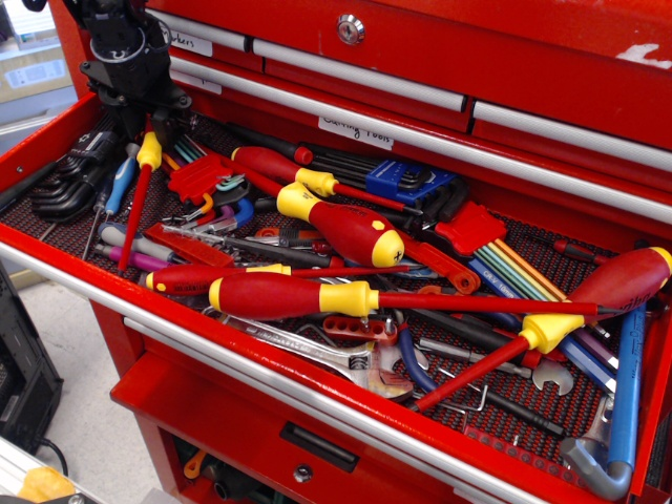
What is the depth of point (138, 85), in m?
0.498
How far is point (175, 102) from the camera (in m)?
0.507
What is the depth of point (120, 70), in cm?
48.9
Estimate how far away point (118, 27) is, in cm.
45.3
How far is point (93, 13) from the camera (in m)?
0.443
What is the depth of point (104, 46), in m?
0.467
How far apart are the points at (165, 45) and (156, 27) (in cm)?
2.1
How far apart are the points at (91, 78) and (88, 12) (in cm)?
9.8
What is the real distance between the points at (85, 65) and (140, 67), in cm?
6.7
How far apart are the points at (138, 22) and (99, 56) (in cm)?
3.9
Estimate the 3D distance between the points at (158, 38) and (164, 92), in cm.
4.2
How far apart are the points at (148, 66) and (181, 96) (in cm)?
3.3
